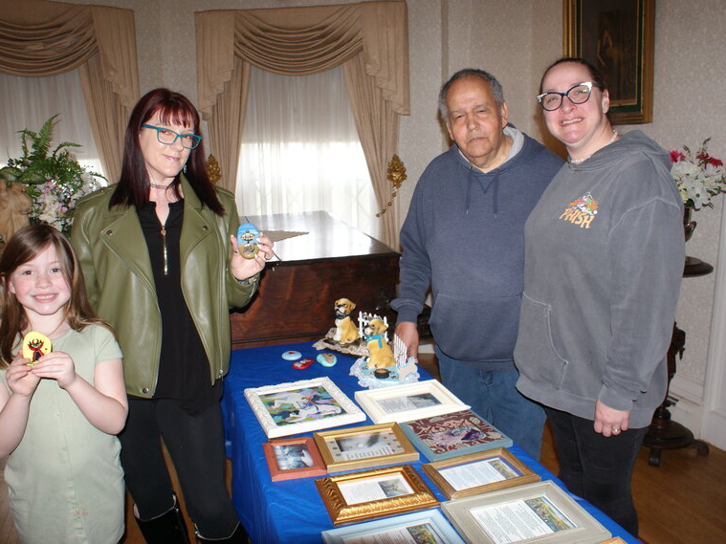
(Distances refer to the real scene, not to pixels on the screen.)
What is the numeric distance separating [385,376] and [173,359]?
2.36ft

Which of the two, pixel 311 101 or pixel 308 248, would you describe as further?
pixel 311 101

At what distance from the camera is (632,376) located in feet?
4.88

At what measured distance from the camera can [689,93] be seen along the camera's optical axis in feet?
10.8

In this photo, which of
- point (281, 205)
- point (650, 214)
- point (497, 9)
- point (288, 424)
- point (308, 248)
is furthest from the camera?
point (281, 205)

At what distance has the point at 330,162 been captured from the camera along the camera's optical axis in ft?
18.9

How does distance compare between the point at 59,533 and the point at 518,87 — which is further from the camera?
the point at 518,87

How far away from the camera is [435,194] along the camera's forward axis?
7.03 ft

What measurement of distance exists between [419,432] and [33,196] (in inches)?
104

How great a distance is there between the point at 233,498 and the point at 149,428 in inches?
19.9

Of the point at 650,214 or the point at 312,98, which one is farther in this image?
the point at 312,98

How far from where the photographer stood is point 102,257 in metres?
1.77

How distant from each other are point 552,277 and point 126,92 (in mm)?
4478

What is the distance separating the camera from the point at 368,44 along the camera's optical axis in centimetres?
524

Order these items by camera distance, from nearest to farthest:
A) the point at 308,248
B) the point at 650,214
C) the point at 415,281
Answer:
the point at 650,214 < the point at 415,281 < the point at 308,248

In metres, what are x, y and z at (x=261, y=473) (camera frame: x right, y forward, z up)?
(-0.27, 1.55, -0.53)

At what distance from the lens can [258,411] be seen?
1838mm

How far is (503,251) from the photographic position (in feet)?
6.50

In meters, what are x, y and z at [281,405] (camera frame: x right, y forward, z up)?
(-0.26, 1.89, -0.43)

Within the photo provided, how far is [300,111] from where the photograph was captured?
18.5ft

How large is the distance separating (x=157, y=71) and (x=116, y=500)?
4.44m

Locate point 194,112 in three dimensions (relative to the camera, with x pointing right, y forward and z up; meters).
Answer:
(-0.52, 1.82, 0.49)

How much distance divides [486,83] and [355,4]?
12.1 ft
